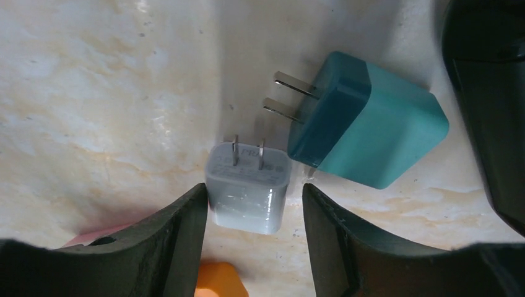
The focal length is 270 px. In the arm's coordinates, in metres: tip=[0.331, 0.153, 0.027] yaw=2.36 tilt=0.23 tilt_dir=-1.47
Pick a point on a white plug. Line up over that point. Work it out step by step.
White plug: at (248, 169)
Going straight down, the gripper lands at: (255, 187)
Error right in the picture ≈ -0.001 m
Error up in the picture ≈ 0.023 m
Picture right, in the arm's axes = (cos(yaw), sin(yaw)) = (cos(2.36), sin(2.36)) = (-0.710, 0.704)
Picture up, in the arm's axes = (-sin(yaw), cos(yaw)) = (-0.704, -0.710)
Move = error right * picture right + error up * picture up = -0.001 * (-0.710, 0.704) + 0.023 * (-0.704, -0.710) = (-0.015, -0.017) m
New position = tip + move = (0.331, 0.153) + (-0.015, -0.017) = (0.316, 0.136) m
Distance to move = sqrt((-0.015)^2 + (-0.017)^2) = 0.023 m
Lined up before moving (within 0.02 m)? 0.023 >= 0.02, so no
